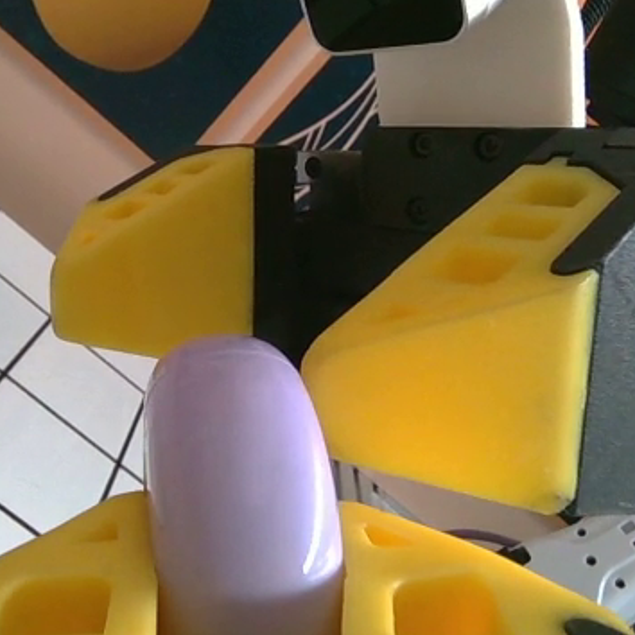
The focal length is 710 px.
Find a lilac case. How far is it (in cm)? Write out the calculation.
Pixel: (239, 510)
Opposite edges: (154, 529), (340, 517)
Size in pixels = sqrt((340 - 154)^2 + (529 - 517)^2) = 186 px
Actual size ≈ 1.9 cm
Depth = focal length * actual size / size in pixels = 710 * 1.9 / 186 = 7.3 cm
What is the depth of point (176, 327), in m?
0.160
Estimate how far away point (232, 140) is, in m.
0.685
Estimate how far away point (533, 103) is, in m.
0.157
